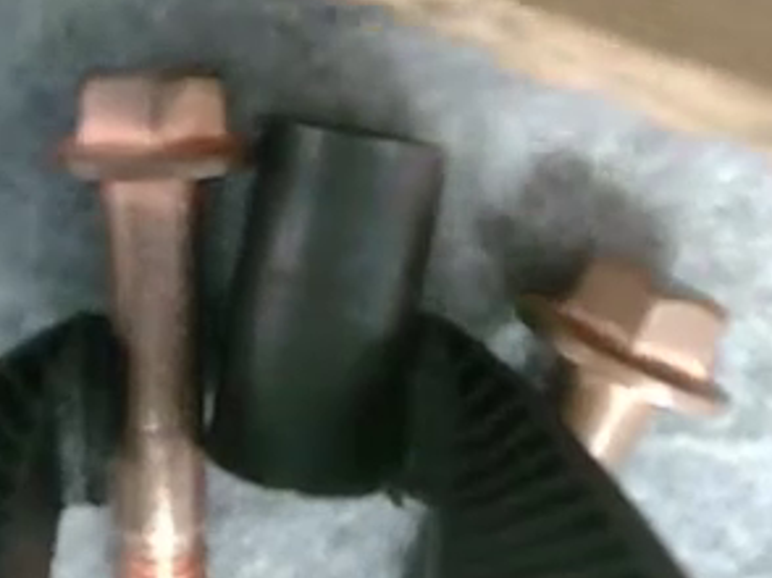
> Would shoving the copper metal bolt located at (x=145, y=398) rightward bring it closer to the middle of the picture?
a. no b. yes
b
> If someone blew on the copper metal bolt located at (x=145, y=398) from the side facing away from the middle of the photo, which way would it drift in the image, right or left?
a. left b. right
b
